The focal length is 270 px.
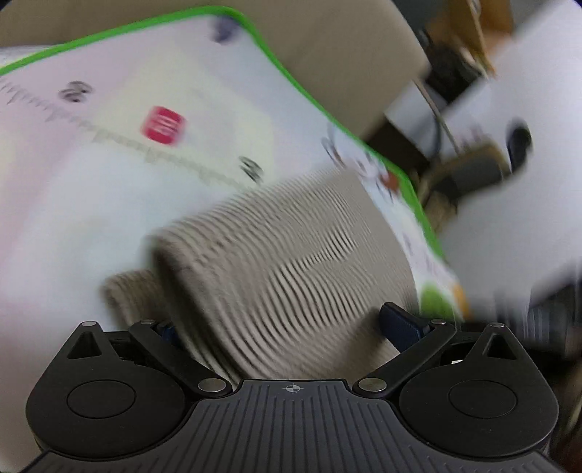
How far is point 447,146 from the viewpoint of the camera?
3.566 ft

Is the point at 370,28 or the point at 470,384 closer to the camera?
the point at 470,384

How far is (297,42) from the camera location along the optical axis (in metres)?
0.372

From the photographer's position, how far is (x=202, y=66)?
0.289 m

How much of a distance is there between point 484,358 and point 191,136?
0.895ft

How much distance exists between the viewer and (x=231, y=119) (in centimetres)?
29.8

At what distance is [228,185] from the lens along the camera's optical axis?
23.3 centimetres

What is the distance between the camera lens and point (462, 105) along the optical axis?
109.3 cm

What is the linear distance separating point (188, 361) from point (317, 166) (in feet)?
1.156

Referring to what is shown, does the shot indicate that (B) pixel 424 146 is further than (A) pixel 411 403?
Yes

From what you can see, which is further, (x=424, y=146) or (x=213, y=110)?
(x=424, y=146)

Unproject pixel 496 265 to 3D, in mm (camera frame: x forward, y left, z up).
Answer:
(1133, -1064, -127)

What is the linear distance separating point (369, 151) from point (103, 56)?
546 millimetres

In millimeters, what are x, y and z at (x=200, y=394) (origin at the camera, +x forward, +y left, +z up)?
(59, 24, -39)

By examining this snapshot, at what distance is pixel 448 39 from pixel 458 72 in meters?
0.275

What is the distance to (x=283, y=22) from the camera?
33.0 cm

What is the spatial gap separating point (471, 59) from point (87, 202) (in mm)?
1750

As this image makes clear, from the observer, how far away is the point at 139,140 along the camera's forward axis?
191 mm

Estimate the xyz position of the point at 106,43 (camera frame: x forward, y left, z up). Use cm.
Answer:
(18.1, 20.4, 21.4)

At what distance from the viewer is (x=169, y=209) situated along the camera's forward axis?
0.583ft

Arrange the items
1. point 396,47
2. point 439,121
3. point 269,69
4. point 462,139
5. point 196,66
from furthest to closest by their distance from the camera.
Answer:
point 462,139 → point 439,121 → point 396,47 → point 269,69 → point 196,66

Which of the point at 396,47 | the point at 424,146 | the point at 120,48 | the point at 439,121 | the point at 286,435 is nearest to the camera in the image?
the point at 286,435

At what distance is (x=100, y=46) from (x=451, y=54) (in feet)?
5.413
